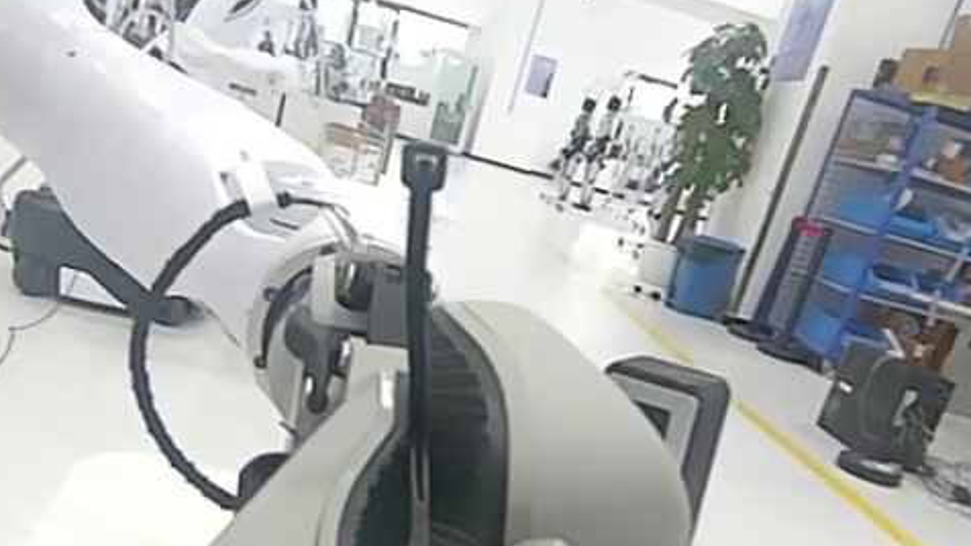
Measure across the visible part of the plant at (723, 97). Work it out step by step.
Physical size ≈ 120.4 cm
Edges: (700, 221), (738, 22)
Size in the image = √((738 - 700)² + (221 - 22)²) = 203 px
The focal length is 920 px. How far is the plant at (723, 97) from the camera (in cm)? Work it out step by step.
Distance = focal length · physical size / size in the image = 920 · 120.4 / 203 = 545.7 cm
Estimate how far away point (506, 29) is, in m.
6.85
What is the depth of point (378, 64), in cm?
656.6
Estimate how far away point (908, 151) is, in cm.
434.5
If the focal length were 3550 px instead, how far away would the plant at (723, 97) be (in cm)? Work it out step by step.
Distance = focal length · physical size / size in the image = 3550 · 120.4 / 203 = 2105.5 cm
